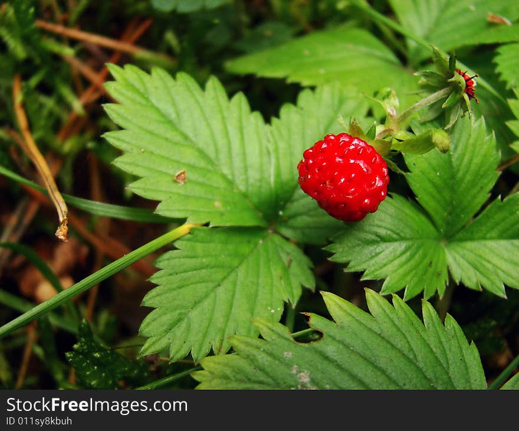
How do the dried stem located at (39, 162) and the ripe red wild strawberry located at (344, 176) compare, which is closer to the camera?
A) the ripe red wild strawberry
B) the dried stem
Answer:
A) the ripe red wild strawberry
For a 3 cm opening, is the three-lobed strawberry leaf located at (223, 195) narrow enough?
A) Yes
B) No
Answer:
B) No
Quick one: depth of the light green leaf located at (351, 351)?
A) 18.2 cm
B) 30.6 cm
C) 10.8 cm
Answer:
C) 10.8 cm
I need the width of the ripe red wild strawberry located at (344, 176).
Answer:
1.2 cm
